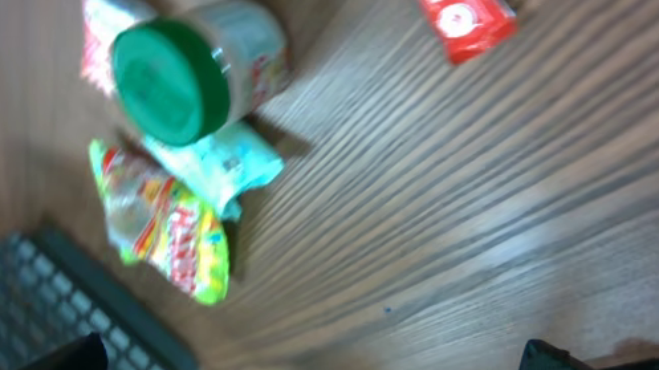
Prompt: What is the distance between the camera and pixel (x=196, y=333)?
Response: 53.7 centimetres.

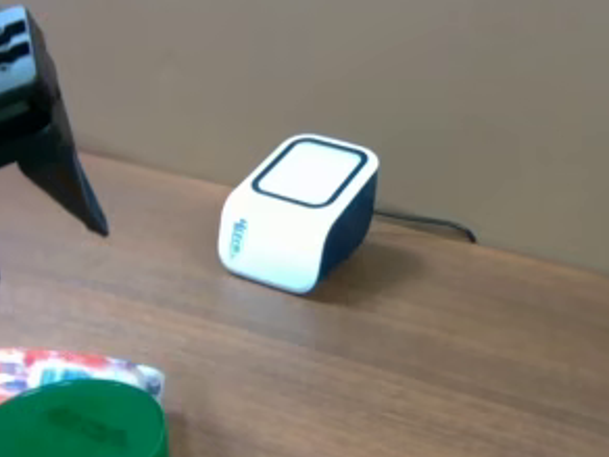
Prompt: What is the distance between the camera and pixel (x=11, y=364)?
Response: 44.2 centimetres.

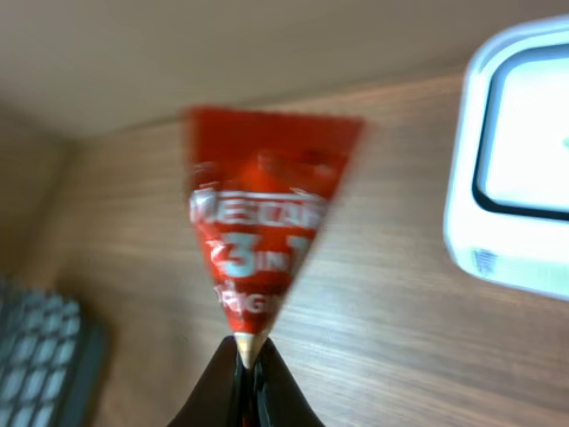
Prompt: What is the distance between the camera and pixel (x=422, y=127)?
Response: 32.0 centimetres.

